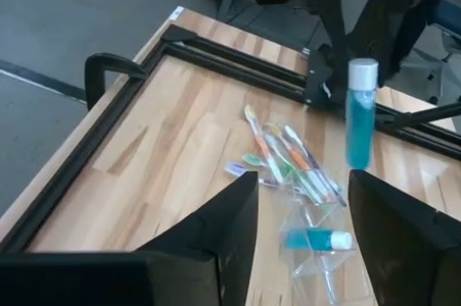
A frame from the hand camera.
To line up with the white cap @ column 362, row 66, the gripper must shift right.
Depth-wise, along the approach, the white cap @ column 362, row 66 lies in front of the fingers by 14.6 centimetres.
